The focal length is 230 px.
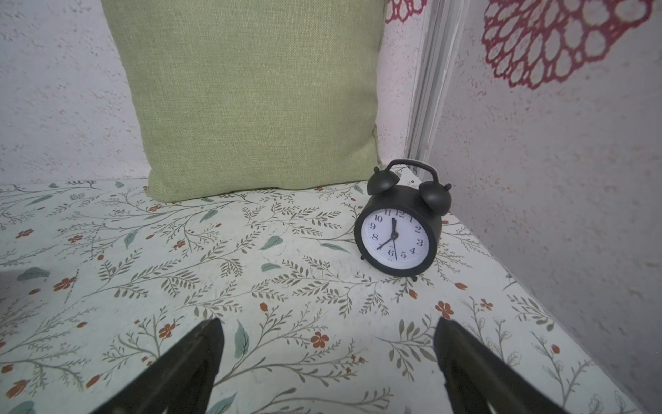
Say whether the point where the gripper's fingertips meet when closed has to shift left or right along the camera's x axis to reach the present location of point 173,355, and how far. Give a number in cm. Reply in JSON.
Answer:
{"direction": "left", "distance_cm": 5.0}

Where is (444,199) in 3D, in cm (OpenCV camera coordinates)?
(11.5, -0.3, 22.8)

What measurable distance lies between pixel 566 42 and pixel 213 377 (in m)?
0.422

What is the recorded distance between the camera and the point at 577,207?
25.1 centimetres

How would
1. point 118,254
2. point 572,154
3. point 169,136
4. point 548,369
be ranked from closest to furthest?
1. point 548,369
2. point 572,154
3. point 118,254
4. point 169,136

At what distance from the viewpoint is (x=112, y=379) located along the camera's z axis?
0.591 ft

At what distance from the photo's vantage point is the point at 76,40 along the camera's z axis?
0.364 metres

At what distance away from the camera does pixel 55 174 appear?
0.447 m

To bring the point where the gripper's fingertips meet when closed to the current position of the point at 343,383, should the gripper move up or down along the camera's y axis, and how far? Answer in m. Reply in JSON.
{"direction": "down", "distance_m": 0.082}

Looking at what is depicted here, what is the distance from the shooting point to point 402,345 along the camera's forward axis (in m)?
0.205

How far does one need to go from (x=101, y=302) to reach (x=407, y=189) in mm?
331

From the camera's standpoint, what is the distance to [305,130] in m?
0.349

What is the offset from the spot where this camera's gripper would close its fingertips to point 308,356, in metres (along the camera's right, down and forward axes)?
(-0.017, 0.071, 0.101)

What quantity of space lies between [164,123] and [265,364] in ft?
1.026

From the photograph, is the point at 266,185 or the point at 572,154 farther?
the point at 266,185

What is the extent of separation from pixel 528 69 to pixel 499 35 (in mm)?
76

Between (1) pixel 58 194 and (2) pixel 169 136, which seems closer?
(2) pixel 169 136

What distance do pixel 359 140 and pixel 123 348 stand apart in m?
0.376

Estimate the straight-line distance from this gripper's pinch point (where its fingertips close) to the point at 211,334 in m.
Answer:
0.048

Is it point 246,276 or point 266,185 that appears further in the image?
point 266,185

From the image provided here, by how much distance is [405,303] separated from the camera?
0.779 ft

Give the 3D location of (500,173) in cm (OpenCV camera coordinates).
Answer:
(25.5, -4.0, 34.1)

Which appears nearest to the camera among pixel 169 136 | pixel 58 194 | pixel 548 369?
pixel 548 369

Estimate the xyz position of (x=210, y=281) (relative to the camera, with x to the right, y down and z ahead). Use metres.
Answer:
(-0.130, 0.081, 0.256)

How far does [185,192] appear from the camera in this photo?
36.5 centimetres

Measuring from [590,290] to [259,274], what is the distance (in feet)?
1.164

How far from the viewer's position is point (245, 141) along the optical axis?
13.36 inches
